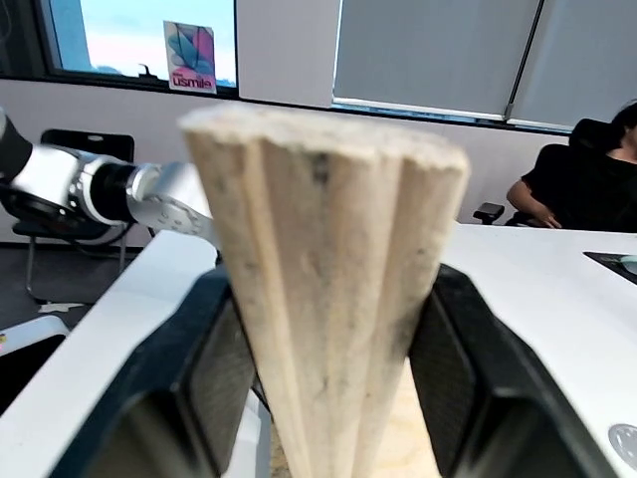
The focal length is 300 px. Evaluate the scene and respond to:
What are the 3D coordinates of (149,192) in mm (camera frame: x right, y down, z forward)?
(-158, -58, 278)

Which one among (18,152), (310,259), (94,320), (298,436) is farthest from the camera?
(94,320)

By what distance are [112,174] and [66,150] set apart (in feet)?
0.15

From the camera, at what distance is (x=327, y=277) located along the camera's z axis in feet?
0.20

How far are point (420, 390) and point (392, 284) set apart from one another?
1.16 inches

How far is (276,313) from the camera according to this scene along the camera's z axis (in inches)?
2.59

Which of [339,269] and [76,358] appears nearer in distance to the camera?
[339,269]

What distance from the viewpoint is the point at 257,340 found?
7.1 centimetres

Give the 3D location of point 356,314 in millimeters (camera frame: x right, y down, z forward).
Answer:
(8, 13, 66)

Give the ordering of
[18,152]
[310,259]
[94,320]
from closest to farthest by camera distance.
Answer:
1. [310,259]
2. [18,152]
3. [94,320]

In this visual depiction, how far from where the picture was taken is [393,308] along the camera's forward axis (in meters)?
0.07

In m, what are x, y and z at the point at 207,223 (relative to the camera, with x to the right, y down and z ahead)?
(-0.106, -0.030, 0.280)

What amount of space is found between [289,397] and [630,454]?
369 millimetres

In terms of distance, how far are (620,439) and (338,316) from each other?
38.6 centimetres

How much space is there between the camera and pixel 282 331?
0.07 metres

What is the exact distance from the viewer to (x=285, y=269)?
2.38 inches

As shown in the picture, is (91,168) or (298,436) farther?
(91,168)

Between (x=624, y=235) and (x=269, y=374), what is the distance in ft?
4.00

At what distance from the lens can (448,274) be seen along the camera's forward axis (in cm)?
7.1

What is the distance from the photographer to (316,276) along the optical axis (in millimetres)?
61

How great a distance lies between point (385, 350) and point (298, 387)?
2.5 centimetres

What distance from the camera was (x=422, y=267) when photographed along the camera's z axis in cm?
6.3
